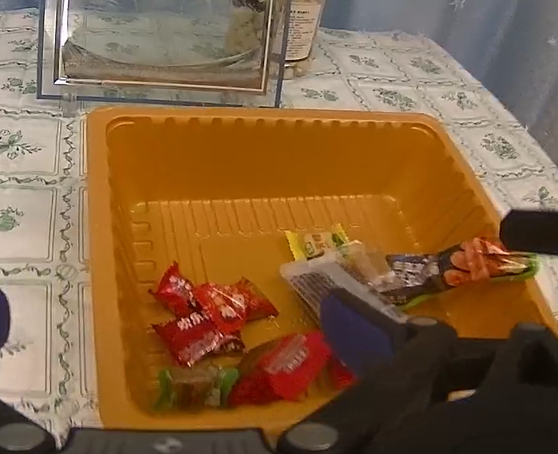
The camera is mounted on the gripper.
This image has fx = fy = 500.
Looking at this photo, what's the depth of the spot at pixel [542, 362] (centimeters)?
Depth: 8.7cm.
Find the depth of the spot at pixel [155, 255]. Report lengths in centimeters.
The camera is 31.6cm from the spot at pixel [155, 255].
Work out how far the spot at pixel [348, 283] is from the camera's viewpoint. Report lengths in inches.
Roughly 12.1in.
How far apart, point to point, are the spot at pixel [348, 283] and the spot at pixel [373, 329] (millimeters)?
roughly 193mm
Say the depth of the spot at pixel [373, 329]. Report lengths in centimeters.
The camera is 11.5cm from the spot at pixel [373, 329].
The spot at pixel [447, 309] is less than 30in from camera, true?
Yes.
